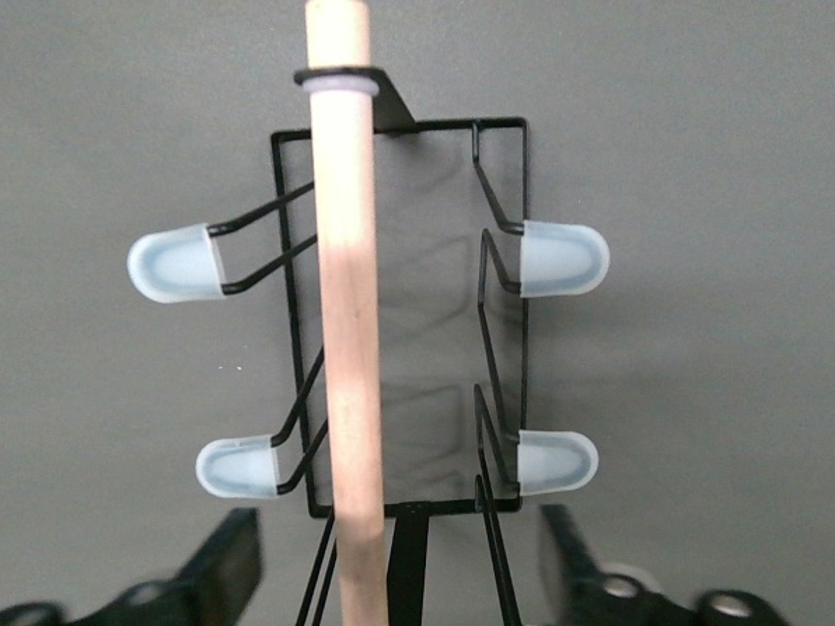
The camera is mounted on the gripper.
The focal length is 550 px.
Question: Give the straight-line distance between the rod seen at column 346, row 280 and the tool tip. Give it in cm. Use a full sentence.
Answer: Right now, the rod seen at column 346, row 280 is 8.7 cm from the gripper tips.

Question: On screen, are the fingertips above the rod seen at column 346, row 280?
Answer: No.

